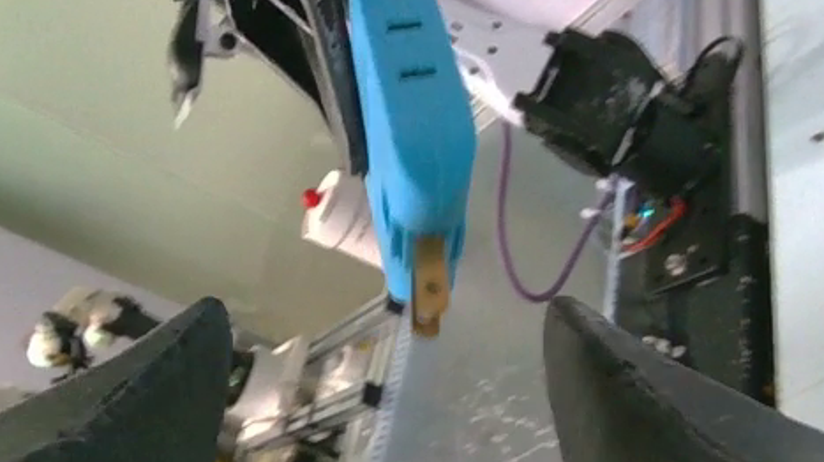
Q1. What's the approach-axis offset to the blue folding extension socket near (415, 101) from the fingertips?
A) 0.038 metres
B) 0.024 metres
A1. B

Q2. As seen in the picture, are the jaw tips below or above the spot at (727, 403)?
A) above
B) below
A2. A

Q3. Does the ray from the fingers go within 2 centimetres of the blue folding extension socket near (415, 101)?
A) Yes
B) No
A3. B

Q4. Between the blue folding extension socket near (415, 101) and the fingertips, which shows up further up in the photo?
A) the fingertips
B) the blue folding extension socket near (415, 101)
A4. B

